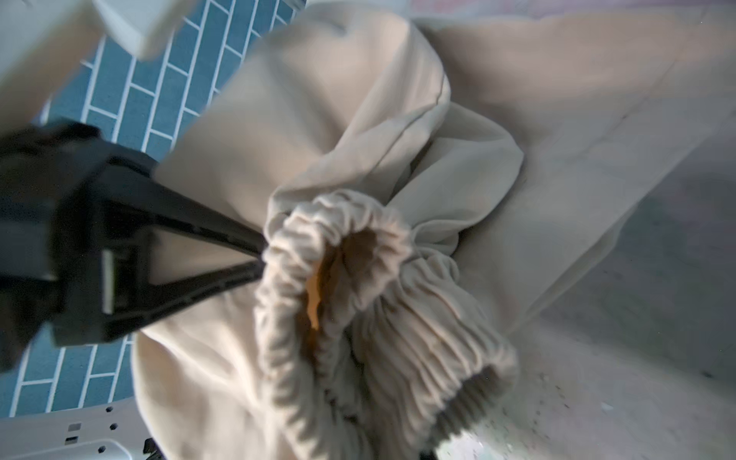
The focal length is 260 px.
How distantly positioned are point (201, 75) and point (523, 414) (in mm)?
742

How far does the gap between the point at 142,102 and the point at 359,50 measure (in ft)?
1.898

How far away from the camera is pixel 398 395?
0.078m

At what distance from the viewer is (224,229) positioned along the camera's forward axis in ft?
0.388

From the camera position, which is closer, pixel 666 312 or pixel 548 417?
pixel 666 312

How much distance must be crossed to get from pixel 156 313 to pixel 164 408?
0.211 ft

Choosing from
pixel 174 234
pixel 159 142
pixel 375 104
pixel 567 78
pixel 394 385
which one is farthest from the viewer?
pixel 159 142

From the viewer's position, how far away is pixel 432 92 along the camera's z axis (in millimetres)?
141

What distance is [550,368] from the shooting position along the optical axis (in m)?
0.166

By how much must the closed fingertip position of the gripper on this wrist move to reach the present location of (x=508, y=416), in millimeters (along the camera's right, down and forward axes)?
(93, 63, 83)

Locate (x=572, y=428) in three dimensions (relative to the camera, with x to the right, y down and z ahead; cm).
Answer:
(11.8, 10.6, 15.4)

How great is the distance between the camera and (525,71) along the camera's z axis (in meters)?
0.166

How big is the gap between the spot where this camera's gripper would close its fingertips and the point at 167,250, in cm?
9.9

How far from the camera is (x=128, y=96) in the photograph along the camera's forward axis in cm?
48.9

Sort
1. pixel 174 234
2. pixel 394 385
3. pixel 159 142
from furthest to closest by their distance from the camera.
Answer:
pixel 159 142 → pixel 174 234 → pixel 394 385

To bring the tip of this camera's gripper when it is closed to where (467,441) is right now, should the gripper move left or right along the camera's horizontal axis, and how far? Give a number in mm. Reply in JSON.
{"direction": "right", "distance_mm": 71}

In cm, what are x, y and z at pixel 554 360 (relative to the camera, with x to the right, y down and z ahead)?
(11.6, 7.3, 16.6)

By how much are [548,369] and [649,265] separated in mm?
80

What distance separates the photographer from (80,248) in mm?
86

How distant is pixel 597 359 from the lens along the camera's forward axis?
15.1 centimetres

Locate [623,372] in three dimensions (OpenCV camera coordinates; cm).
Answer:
(13.9, 7.0, 14.3)

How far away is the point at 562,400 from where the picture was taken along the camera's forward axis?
159 millimetres

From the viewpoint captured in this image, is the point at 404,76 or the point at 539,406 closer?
the point at 404,76

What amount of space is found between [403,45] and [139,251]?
0.502 ft

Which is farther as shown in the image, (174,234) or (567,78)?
(567,78)

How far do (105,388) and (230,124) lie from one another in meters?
0.679

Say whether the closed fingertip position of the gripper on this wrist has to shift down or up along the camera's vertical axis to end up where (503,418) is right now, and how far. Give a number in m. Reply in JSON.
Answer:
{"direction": "down", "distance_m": 0.066}
